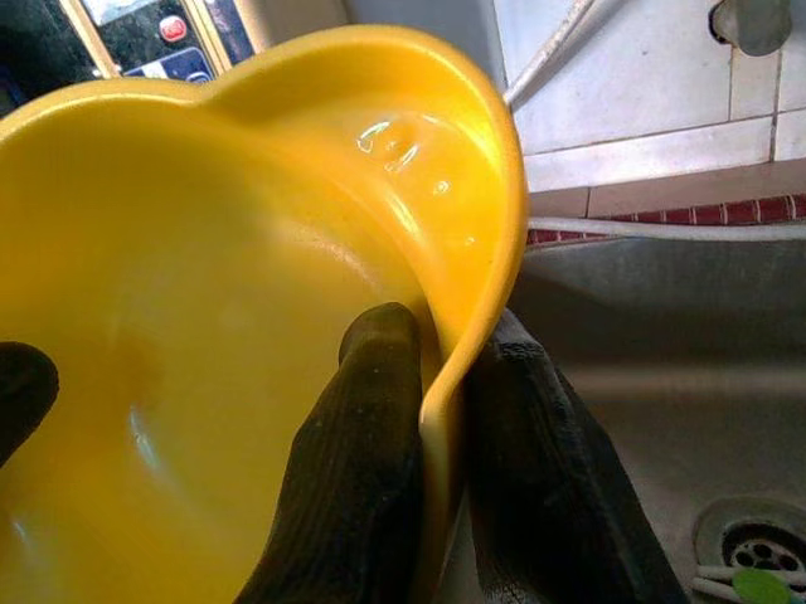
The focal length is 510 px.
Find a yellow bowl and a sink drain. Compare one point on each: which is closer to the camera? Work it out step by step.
Yellow bowl: pixel (199, 233), depth ≈ 11.2 cm
Sink drain: pixel (743, 531), depth ≈ 33.6 cm
Compare the depths: 11.2 < 33.6
Closer to the camera: yellow bowl
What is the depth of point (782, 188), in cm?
36.6
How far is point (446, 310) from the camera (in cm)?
8.2
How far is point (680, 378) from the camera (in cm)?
42.0
